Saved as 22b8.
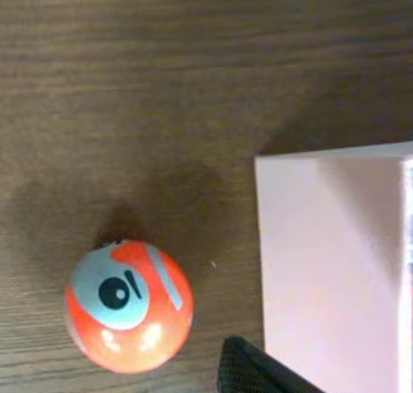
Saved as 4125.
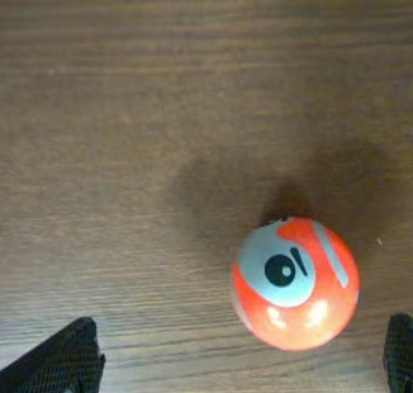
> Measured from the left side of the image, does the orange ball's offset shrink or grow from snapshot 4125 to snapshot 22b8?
Shrink
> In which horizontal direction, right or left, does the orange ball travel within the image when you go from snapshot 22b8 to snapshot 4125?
Right
